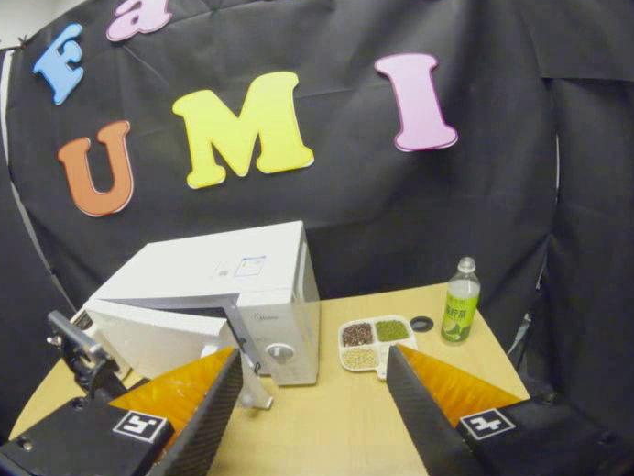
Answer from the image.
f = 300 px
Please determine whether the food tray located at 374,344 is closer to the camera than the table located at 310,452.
No.
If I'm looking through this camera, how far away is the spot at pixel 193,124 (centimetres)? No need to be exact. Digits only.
68
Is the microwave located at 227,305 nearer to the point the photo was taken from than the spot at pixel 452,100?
Yes.
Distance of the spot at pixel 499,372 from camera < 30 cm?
No.
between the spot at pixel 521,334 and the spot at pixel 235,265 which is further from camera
spot at pixel 521,334
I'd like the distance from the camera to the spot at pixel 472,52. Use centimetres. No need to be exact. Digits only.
56
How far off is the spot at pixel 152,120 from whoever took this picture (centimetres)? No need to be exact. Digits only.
67
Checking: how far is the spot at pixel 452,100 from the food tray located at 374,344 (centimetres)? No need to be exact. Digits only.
71
